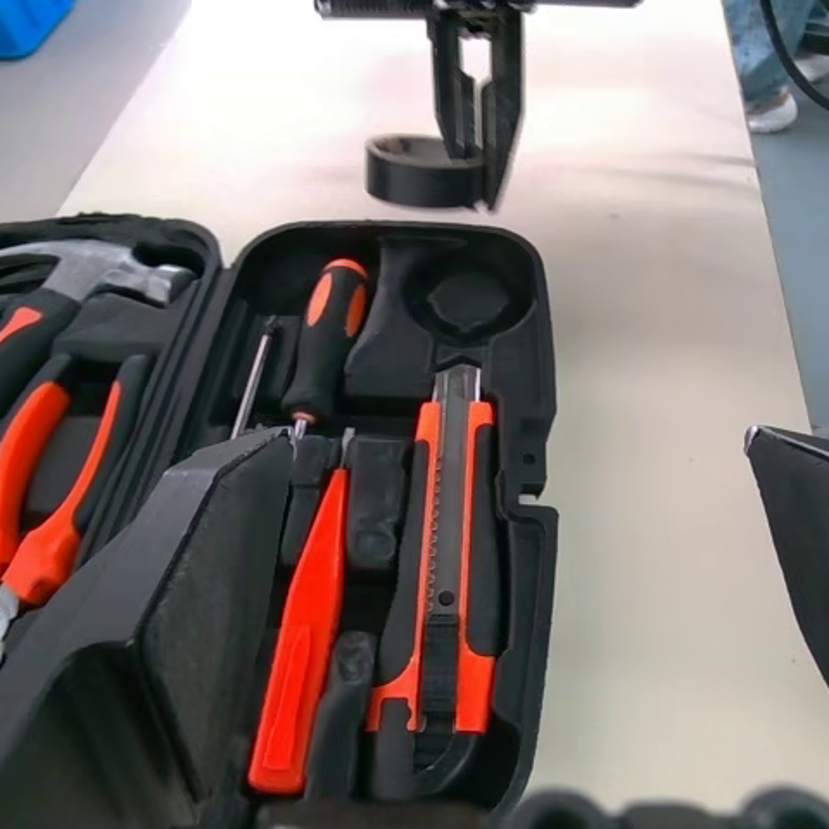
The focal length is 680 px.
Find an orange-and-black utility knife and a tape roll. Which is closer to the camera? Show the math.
Orange-and-black utility knife: at (439, 643), depth: about 21.3 cm
Tape roll: at (411, 171), depth: about 26.1 cm
Compare the depths: 21.3 < 26.1
Closer to the camera: orange-and-black utility knife
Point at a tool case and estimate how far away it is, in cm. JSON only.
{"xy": [116, 717], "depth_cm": 6.1}
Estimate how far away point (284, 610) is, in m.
0.22
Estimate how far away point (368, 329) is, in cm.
28.5
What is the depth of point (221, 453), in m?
0.09
